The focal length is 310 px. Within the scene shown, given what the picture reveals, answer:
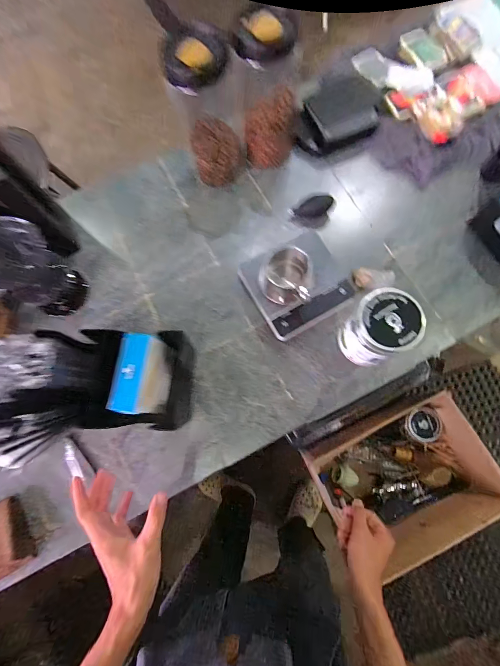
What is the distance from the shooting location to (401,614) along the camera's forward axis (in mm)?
1275

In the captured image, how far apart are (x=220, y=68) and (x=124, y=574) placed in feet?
2.294

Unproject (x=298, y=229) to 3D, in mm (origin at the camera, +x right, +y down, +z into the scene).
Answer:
(95, -201, 603)

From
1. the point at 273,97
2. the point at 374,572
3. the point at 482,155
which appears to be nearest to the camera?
the point at 374,572

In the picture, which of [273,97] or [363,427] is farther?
[363,427]

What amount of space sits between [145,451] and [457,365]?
4.889ft

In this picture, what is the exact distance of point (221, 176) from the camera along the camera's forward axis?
64.4cm

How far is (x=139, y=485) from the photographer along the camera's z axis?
49.9cm

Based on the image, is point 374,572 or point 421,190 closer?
point 374,572

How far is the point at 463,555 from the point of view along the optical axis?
4.504 feet

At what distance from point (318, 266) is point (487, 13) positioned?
0.723 meters

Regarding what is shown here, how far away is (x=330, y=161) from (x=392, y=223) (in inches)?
7.31

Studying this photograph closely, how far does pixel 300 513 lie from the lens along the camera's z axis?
1.294 m

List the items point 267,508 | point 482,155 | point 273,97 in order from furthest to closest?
point 267,508 > point 482,155 > point 273,97

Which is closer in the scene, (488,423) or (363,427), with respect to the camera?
(363,427)

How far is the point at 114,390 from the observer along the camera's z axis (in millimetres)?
433

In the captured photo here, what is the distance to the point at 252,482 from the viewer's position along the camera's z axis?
1.383 m

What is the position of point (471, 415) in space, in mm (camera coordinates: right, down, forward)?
(1023, 383, 1434)

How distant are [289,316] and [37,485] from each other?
513 millimetres

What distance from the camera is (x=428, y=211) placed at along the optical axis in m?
0.609

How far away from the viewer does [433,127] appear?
610mm

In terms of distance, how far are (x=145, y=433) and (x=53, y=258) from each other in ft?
1.173

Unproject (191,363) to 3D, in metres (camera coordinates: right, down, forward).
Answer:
(-0.102, 0.053, 0.538)
